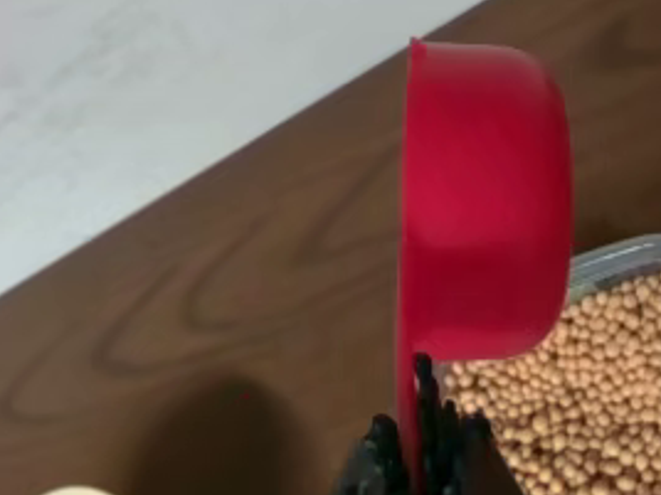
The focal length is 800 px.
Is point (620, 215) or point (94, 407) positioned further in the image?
point (94, 407)

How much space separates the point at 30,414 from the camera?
0.651 metres

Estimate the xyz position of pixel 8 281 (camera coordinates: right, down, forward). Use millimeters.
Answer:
(-271, 28, 706)

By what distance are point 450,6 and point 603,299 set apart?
0.795 feet

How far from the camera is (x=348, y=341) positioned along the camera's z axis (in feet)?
1.619

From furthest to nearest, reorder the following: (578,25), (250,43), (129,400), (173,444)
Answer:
(129,400), (173,444), (250,43), (578,25)

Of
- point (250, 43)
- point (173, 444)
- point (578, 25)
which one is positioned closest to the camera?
point (578, 25)

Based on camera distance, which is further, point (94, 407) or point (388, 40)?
point (94, 407)

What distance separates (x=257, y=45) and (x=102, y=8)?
0.316 ft

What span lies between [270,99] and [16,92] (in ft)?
0.525

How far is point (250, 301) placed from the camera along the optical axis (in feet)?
1.801

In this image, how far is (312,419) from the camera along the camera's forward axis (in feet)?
1.618

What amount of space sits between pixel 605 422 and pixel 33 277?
0.516 meters

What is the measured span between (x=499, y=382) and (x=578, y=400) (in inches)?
1.46

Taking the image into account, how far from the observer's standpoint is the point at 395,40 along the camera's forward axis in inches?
20.67

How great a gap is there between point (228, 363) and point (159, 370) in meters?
0.064

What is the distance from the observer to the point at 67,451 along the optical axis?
24.15 inches

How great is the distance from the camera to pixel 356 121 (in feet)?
1.768

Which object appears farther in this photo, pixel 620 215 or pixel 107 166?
pixel 107 166

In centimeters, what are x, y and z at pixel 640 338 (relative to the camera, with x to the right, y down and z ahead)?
(13.4, 3.9, 33.7)

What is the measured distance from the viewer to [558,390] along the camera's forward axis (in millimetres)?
359

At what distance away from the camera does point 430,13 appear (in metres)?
0.509

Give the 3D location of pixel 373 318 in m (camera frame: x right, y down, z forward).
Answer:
(0.027, 0.043, 0.487)
